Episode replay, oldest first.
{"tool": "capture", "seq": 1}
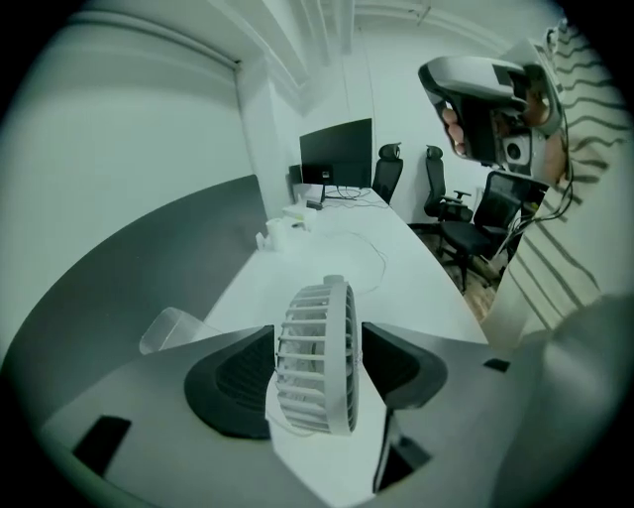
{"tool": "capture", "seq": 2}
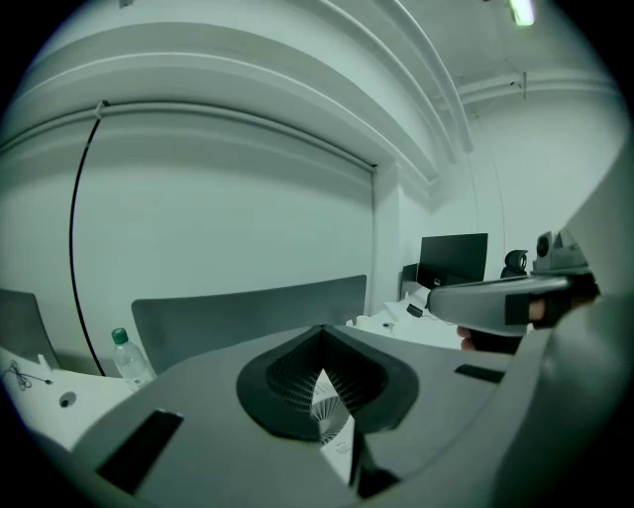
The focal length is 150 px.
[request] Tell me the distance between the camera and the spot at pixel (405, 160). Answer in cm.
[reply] 104.1
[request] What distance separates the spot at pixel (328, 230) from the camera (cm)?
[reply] 84.0
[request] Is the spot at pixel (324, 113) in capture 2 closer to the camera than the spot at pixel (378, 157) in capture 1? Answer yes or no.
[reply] Yes
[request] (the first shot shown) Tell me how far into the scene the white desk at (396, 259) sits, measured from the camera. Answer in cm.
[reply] 39.9
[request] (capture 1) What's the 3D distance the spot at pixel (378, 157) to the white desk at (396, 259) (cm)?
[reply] 168.6
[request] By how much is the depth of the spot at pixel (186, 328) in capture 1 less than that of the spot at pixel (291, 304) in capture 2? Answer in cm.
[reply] 25.3
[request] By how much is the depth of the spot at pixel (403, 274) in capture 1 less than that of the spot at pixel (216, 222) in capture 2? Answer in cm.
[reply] 17.0
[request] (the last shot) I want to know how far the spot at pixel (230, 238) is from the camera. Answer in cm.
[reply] 55.5
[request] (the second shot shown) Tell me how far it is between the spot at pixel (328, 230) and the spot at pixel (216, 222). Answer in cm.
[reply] 55.9
